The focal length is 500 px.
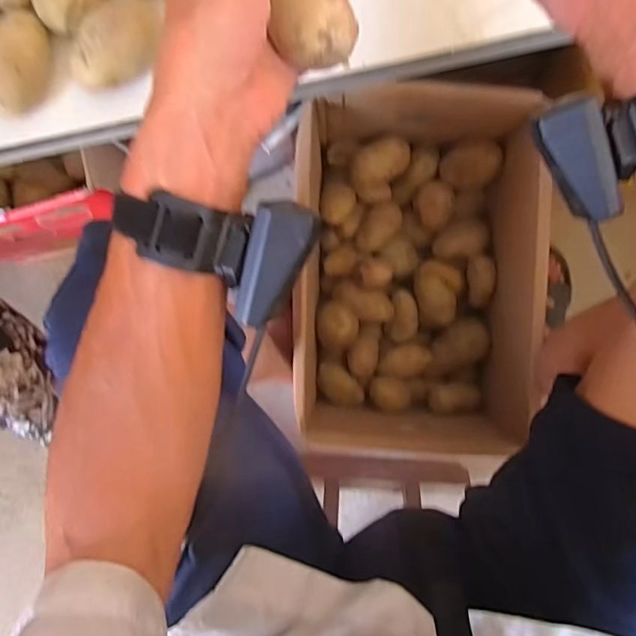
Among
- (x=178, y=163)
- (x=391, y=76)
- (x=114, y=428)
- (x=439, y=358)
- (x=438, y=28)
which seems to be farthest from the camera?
(x=439, y=358)

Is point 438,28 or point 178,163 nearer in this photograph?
point 178,163

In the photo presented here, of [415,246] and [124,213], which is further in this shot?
[415,246]

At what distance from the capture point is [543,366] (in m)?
0.539

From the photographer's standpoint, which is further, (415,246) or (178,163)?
(415,246)

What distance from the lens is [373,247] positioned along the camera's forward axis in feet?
2.295

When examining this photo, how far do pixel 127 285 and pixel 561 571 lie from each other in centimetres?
36.2

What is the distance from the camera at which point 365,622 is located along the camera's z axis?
1.211 ft

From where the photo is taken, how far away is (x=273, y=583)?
0.382 meters

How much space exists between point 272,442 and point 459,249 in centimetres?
44.7

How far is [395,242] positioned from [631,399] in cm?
42.5

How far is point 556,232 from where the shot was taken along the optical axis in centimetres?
79.0

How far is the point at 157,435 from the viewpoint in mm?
274

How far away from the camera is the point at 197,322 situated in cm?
27.1

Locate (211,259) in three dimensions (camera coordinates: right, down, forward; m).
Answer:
(-0.056, -0.031, 0.263)

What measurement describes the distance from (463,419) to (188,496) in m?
0.480

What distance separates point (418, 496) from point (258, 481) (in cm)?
44.6

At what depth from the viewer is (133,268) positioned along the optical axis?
25.5 centimetres

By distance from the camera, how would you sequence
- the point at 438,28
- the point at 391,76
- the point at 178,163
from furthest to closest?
the point at 391,76
the point at 438,28
the point at 178,163

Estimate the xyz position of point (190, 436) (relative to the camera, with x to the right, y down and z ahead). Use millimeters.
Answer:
(-73, 68, 286)

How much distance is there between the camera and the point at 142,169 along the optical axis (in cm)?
24.1

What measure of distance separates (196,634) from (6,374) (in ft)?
1.433

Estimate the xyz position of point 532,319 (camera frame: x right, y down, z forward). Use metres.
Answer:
(0.244, 0.001, 0.564)
